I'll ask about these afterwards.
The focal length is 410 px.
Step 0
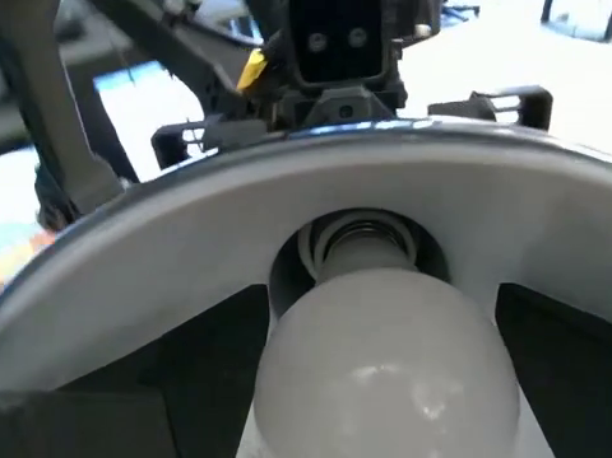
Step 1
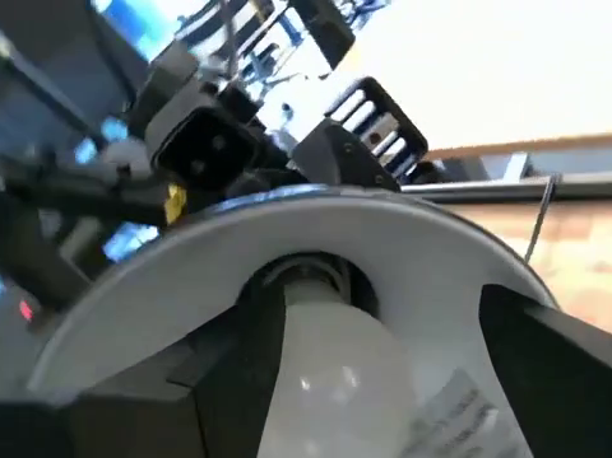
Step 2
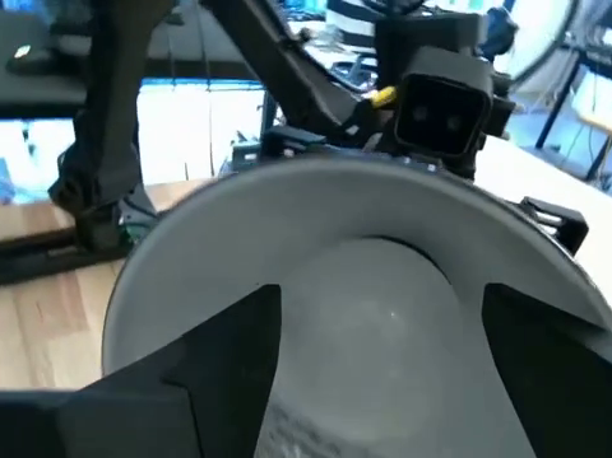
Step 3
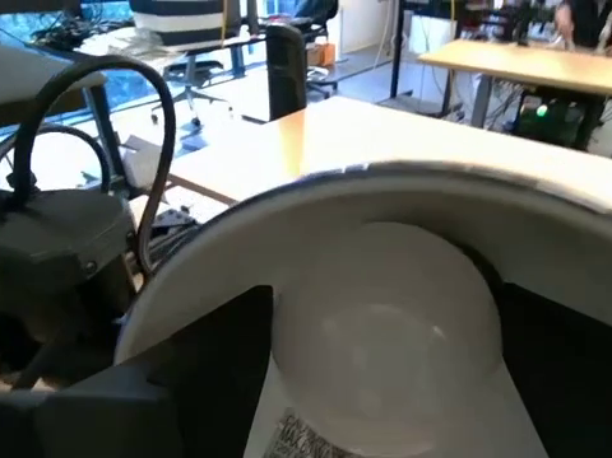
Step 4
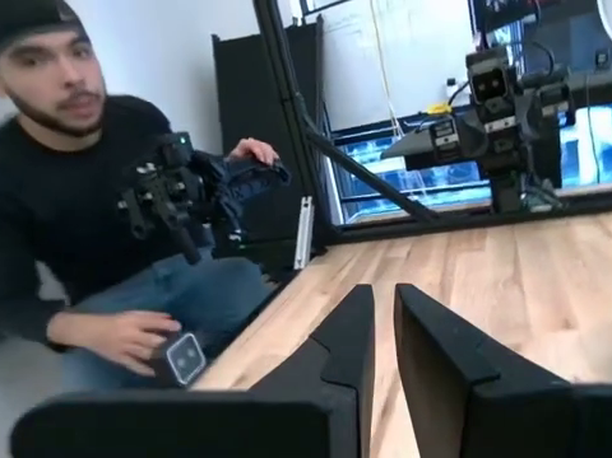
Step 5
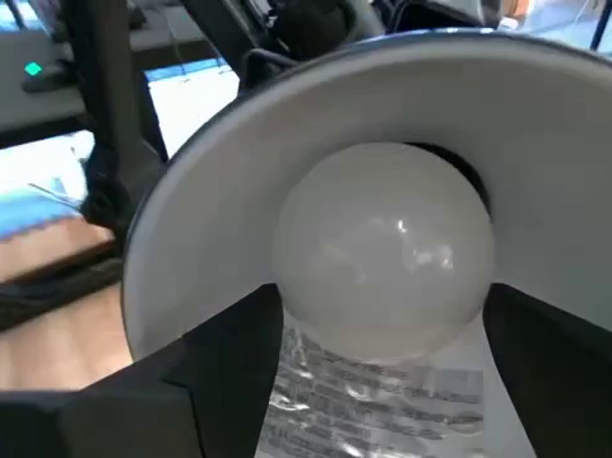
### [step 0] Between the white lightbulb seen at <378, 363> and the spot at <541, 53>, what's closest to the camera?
the white lightbulb seen at <378, 363>

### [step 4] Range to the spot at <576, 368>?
33.1 cm

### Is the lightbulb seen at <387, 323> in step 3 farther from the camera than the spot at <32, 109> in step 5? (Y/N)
N

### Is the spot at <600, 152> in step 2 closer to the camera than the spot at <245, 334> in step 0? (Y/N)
N

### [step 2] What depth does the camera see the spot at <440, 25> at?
24.3 cm

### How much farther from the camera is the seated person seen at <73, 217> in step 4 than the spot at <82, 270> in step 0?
71.2 cm

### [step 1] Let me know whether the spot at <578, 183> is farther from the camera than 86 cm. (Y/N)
N

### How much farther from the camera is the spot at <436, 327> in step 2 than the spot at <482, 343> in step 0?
5.3 cm

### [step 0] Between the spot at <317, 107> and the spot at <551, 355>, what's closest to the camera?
the spot at <551, 355>

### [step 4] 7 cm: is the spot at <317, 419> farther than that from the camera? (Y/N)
N

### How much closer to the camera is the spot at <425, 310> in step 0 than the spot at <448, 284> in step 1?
4.6 cm

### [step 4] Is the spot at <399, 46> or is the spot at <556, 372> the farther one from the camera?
the spot at <399, 46>

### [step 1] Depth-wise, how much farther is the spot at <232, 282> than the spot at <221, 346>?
6.5 cm

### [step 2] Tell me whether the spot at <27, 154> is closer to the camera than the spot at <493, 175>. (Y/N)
N

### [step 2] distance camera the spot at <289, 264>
12.9 cm

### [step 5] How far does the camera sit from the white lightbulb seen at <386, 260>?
9.4 cm

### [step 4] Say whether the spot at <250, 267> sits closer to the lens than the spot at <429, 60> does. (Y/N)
Y

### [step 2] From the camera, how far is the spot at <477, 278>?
10.9 cm

